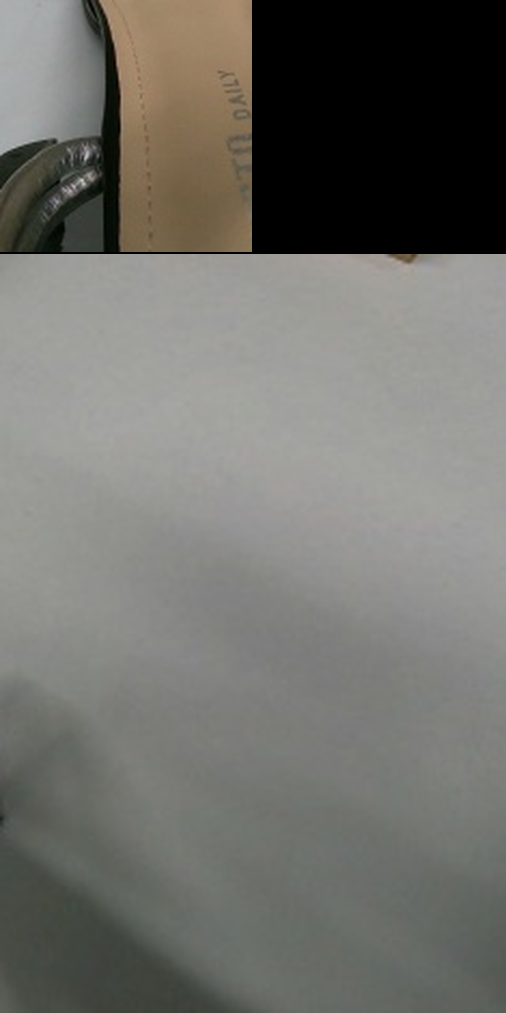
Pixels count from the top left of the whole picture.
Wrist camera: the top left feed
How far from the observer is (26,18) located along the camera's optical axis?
170mm

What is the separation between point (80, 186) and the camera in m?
0.08

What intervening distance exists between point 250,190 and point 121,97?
1.31 inches

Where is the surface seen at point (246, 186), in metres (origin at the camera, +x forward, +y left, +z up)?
(0.074, -0.020, -0.010)

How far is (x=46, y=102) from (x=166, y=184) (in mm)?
83

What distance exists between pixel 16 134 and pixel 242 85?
3.10 inches

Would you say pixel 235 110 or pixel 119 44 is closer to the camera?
pixel 235 110

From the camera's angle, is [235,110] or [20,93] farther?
[20,93]

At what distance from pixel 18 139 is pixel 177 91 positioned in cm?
6.8

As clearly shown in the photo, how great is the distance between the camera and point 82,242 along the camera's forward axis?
0.385 ft

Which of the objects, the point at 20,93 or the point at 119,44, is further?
the point at 20,93

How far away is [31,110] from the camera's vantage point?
0.15 meters

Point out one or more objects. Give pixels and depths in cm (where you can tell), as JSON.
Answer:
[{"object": "insole", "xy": [229, 147], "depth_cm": 8.0}, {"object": "silver ankle strap", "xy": [18, 212]}]

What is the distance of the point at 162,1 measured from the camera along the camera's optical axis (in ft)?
0.42

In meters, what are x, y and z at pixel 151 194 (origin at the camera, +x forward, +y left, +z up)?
(0.076, -0.004, -0.011)

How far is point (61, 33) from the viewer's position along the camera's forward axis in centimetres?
16.6

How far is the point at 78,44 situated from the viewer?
163 millimetres

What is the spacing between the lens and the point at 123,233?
7.1 cm
